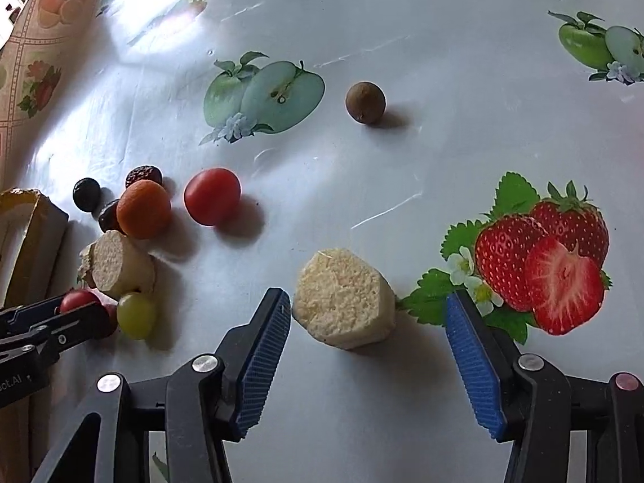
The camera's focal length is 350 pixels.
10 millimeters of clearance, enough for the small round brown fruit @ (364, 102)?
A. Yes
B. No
B
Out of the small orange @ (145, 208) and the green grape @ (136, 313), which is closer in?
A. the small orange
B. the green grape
B
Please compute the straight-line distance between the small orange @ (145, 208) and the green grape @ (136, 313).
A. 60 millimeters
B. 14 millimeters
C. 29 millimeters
A
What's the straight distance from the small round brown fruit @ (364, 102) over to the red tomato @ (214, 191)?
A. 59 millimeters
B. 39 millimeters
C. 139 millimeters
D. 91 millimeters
D
